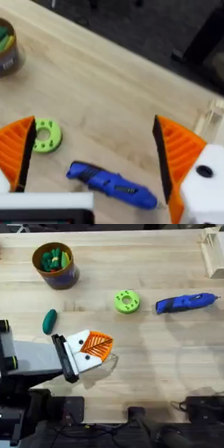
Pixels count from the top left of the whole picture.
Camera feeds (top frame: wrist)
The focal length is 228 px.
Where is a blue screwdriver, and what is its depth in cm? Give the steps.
Position in the image: (113, 182)
Edges: (69, 167), (157, 202)
Apparent size = √((157 - 69)² + (202 - 167)²) = 95 px
Physical size ≈ 20.1 cm
Distance = focal length · physical size / apparent size = 228 · 20.1 / 95 = 48.2 cm
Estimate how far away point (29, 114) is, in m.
0.59
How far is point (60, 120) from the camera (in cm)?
58.9
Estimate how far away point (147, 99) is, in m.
0.64
